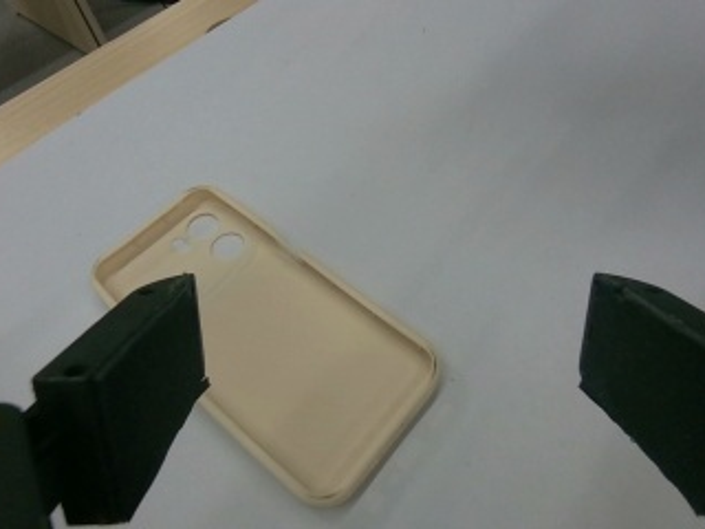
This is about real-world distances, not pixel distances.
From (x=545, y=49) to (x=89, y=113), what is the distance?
32.2 centimetres

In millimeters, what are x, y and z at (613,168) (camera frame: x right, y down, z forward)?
(151, -56, 275)

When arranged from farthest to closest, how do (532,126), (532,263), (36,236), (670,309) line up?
1. (532,126)
2. (36,236)
3. (532,263)
4. (670,309)

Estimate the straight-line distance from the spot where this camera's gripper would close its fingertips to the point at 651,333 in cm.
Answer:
5.3

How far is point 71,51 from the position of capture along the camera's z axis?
1.633 m

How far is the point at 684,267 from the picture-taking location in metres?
0.236

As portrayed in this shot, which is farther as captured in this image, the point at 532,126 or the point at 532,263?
the point at 532,126

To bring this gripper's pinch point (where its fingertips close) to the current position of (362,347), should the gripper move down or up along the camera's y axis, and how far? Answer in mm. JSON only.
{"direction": "down", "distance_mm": 31}

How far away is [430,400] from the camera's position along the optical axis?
0.207 m

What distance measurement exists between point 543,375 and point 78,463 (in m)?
0.190

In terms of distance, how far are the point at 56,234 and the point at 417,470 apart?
0.233m

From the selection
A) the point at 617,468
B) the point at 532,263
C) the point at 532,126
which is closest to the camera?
the point at 617,468

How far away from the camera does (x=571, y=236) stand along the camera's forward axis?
0.822ft

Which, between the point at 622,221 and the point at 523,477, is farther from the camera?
the point at 622,221

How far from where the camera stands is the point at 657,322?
3.00 inches

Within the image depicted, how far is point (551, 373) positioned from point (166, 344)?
0.587ft

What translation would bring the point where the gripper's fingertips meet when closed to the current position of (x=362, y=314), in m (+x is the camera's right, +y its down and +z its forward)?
(-0.005, 0.016, 0.116)

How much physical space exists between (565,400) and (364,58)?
0.264m

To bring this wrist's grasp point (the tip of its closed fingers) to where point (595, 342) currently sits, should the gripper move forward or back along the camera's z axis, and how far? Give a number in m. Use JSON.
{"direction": "back", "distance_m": 0.021}

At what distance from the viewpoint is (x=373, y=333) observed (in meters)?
0.224

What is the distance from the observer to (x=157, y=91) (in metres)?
0.339

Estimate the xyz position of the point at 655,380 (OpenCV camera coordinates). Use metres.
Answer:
(0.049, 0.019, 0.077)

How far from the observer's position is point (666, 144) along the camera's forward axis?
28.2cm

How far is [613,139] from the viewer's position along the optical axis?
11.36 inches

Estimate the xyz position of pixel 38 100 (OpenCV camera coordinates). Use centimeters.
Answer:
(-25.1, -13.2, 38.1)

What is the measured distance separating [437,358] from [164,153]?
0.697 ft
